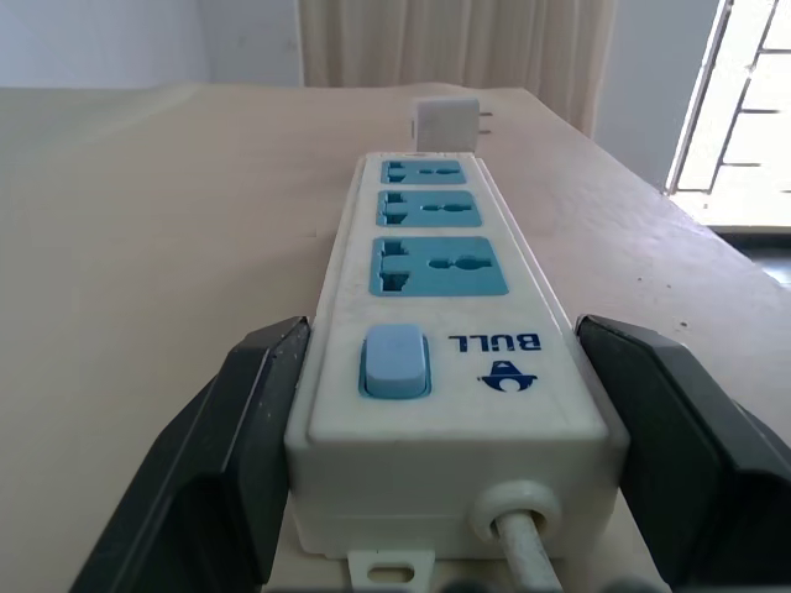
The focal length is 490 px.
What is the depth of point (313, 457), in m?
0.078
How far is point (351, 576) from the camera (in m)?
0.091
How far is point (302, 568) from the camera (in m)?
0.092
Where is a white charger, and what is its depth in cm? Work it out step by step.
Position in the image: (445, 124)
Opposite edges: (413, 124), (478, 124)
Apparent size = 478 - 413 = 65 px
Actual size ≈ 4.0 cm
Distance = focal length * actual size / apparent size = 490 * 4.0 / 65 = 30.2 cm
